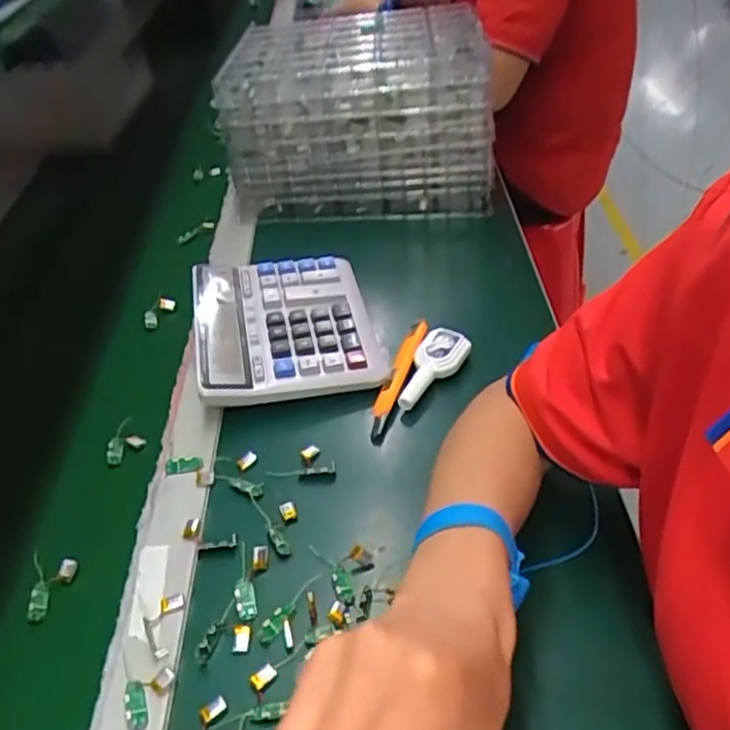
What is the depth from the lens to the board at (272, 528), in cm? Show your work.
Opposite edges: (252, 497), (287, 557)
True size across the line of sight ~ 5.0 cm
Apparent size = sqrt((287 - 252)**2 + (557 - 497)**2) = 69 px
Focal length ~ 680 px
Distance from the camera = focal length * true size / apparent size = 680 * 5.0 / 69 = 49.3 cm
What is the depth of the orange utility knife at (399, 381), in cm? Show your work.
Opposite edges: (424, 320), (371, 439)
True size across the line of sight ~ 11.3 cm
Apparent size = sqrt((424 - 371)**2 + (439 - 320)**2) = 130 px
Distance from the camera = focal length * true size / apparent size = 680 * 11.3 / 130 = 59.1 cm
